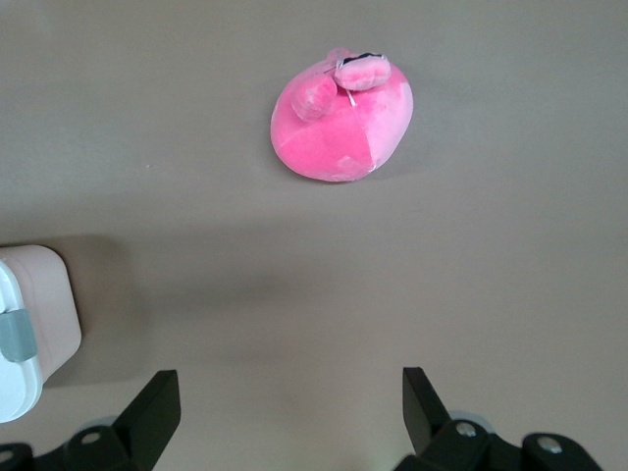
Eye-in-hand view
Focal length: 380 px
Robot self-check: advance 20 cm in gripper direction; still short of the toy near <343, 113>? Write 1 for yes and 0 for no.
1
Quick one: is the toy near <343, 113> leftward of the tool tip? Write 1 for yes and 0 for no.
0
